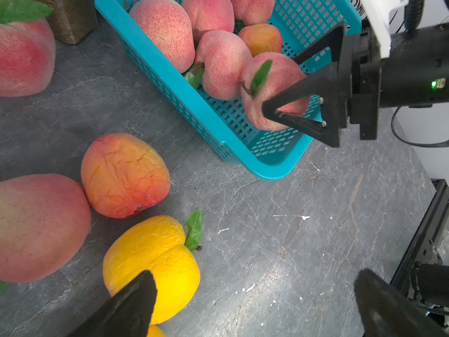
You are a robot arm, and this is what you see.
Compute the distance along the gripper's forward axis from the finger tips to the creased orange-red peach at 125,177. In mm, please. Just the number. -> 88
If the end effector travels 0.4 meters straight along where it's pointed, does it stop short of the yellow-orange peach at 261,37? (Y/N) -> N.
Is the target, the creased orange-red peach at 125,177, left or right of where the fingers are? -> left
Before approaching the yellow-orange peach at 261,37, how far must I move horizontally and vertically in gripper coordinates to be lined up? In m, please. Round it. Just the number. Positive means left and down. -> (-0.01, -0.10)
